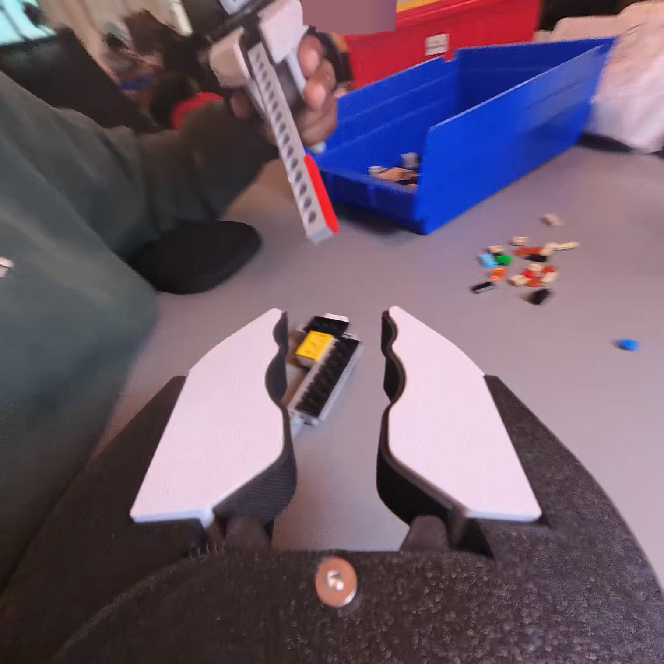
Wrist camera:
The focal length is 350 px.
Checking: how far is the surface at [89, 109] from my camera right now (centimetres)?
98.9 centimetres.
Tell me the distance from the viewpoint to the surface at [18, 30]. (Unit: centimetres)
445.8 centimetres.
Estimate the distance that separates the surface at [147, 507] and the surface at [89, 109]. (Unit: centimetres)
129.6 centimetres.
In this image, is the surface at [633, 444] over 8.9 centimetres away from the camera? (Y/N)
Y.
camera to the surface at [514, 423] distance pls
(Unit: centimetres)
7.9 centimetres.
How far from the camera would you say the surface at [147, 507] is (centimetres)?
6.3 centimetres.
